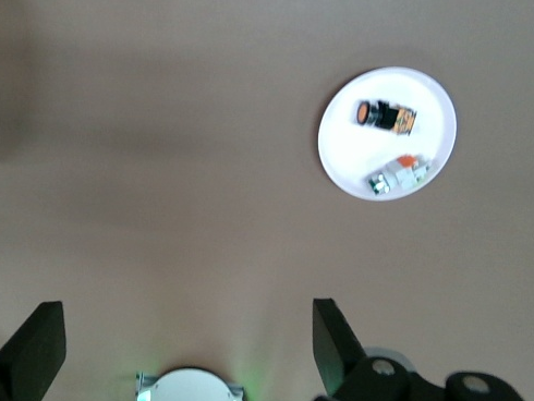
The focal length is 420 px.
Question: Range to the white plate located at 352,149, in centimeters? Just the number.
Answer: 58.9

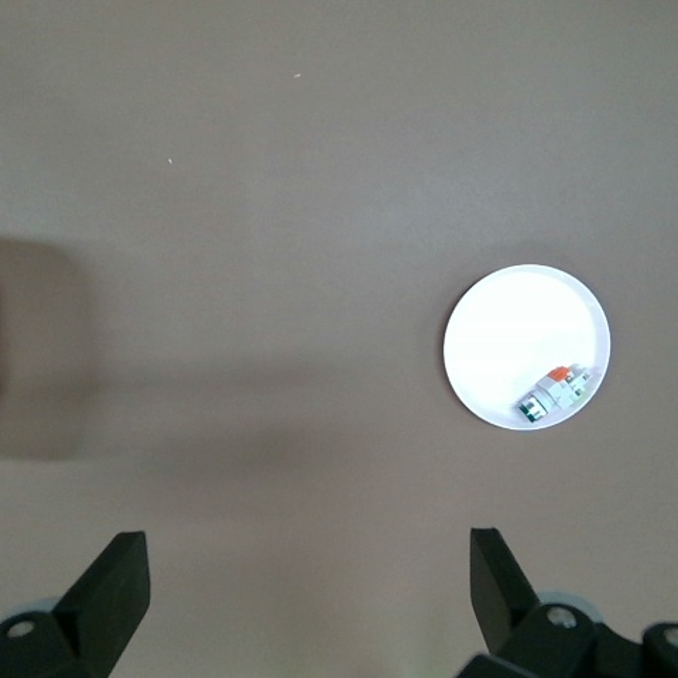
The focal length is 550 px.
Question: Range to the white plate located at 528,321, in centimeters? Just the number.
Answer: 61.2

